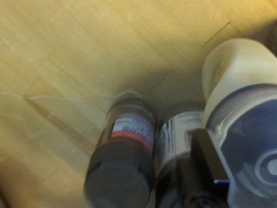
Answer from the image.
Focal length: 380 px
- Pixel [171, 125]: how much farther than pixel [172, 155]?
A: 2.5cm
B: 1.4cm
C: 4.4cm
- C: 4.4cm
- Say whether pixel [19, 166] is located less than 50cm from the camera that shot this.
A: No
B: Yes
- B: Yes
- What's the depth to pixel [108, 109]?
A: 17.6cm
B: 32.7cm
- B: 32.7cm
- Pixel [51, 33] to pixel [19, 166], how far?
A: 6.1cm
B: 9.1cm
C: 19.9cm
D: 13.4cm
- D: 13.4cm
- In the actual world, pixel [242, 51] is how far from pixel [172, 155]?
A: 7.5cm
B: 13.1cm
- A: 7.5cm
